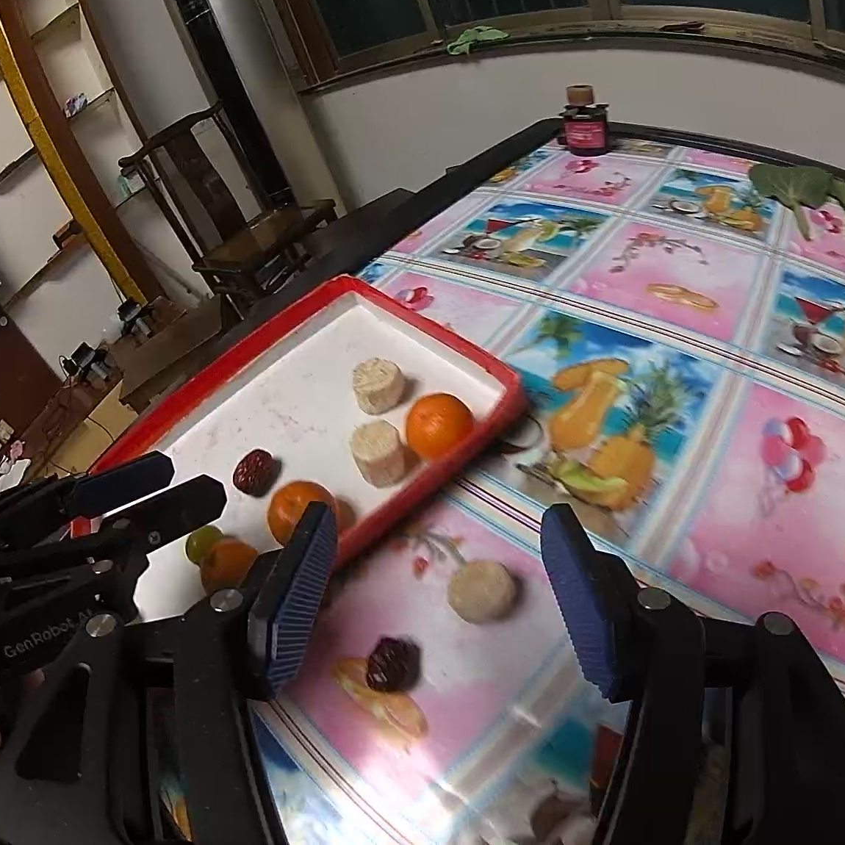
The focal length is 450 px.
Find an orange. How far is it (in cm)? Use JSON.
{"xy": [438, 425], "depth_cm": 22.1}
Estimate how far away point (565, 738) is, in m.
0.134
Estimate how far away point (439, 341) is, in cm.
28.4
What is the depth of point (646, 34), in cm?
79.6
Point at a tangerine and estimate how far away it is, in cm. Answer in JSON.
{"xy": [225, 564], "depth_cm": 19.3}
